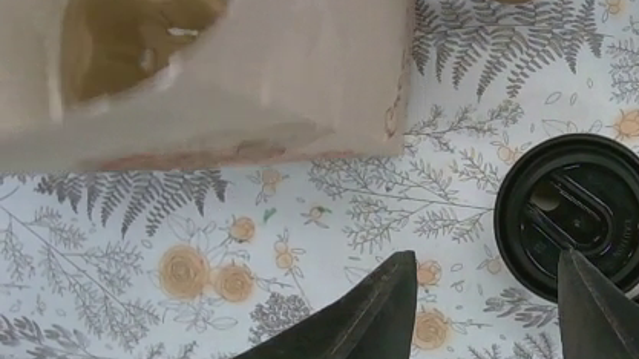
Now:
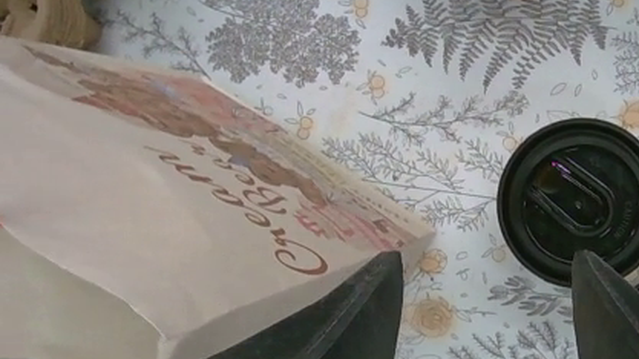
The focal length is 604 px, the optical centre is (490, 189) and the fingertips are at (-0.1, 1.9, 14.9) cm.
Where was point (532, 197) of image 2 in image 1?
[529, 214]
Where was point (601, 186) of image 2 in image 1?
[600, 204]
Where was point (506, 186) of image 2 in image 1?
[503, 202]
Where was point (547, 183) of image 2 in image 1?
[545, 200]
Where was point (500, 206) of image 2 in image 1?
[497, 221]
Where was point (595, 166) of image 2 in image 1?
[594, 184]
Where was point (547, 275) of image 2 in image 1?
[543, 292]
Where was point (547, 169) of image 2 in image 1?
[545, 186]
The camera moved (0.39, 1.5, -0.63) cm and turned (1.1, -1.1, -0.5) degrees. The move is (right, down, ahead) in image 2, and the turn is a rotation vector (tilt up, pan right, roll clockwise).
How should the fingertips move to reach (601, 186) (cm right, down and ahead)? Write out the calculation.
Same point in image 1: (600, 204)
Lens distortion: small
Corrected for the turn = (600, 204) rotated by (-1.1, 1.1, 0.5) degrees = (612, 217)
Disparity in y = 217 - 186 = 31 px
Pixels from centre = 217 - 189 = 28 px
Depth = (focal length · move down - pixels from centre · move ahead) / disparity = (604 · 1.5 - 28 · (-0.63)) / 31 = (906 - (-17.64)) / 31 = 923.64 / 31 = 29.8 cm
Right of the camera = (x - centre x) · depth / focal length = (601 - 490) · 29.8 / 604 = 5.5 cm
Down from the camera = (y - centre y) · depth / focal length = (186 - 189) · 29.8 / 604 = -0.1 cm
From the fingertips = (right, down, depth) - fingertips = (5.5, -0.1, 29.8) - (-0.1, 1.9, 14.9) = (5.6, -2.0, 14.9) cm
Between the fingers? no
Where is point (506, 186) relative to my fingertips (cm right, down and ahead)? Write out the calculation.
Same point in image 1: (503, 202)
Lens distortion: small
Corrected for the turn = (503, 202) rotated by (-1.1, 1.1, 0.5) degrees = (514, 214)
Disparity in y = 214 - 186 = 28 px
Pixels from centre = 214 - 189 = 25 px
Depth = (focal length · move down - pixels from centre · move ahead) / disparity = (604 · 1.5 - 25 · (-0.63)) / 28 = (906 - (-15.75)) / 28 = 921.75 / 28 = 32.9 cm
Right of the camera = (x - centre x) · depth / focal length = (506 - 490) · 32.9 / 604 = 0.9 cm
Down from the camera = (y - centre y) · depth / focal length = (186 - 189) · 32.9 / 604 = -0.2 cm
From the fingertips = (right, down, depth) - fingertips = (0.9, -0.2, 32.9) - (-0.1, 1.9, 14.9) = (1.0, -2.1, 18.0) cm
Between the fingers? no
